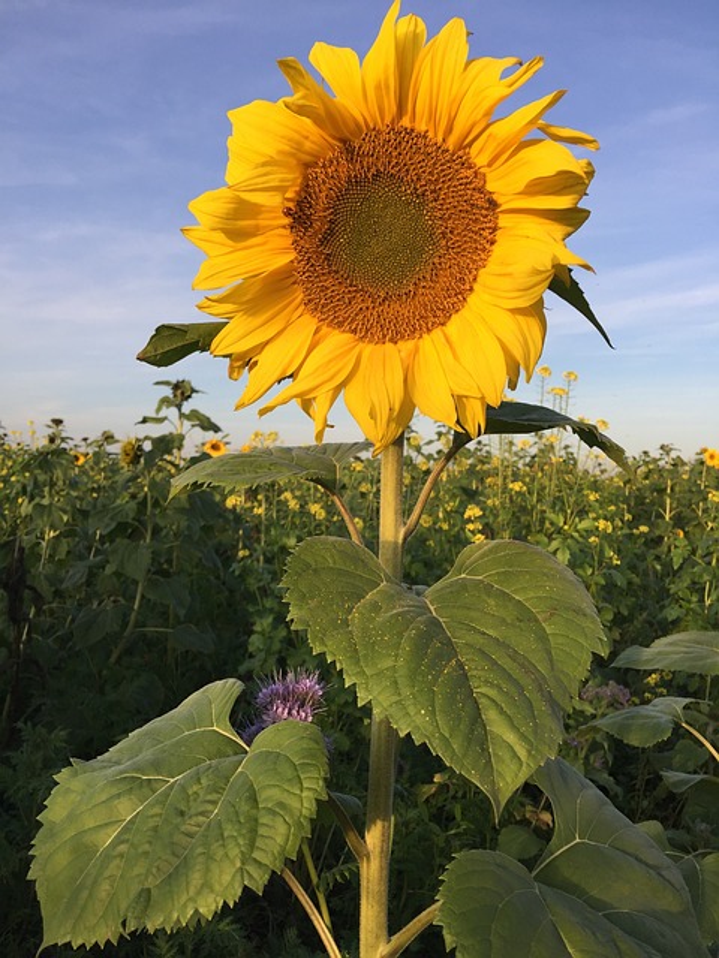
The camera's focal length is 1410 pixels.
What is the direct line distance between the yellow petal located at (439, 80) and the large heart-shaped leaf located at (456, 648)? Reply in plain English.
distance from the yellow petal located at (439, 80) to the large heart-shaped leaf located at (456, 648) is roughly 9.9 inches
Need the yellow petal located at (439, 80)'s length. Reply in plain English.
The maximum extent of the yellow petal located at (439, 80) is roughly 2.0 inches.
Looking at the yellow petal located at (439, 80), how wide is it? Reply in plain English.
The yellow petal located at (439, 80) measures 0.8 inches across.
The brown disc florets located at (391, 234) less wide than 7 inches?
Yes.
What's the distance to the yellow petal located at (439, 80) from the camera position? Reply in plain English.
The camera depth at the yellow petal located at (439, 80) is 24.5 inches.
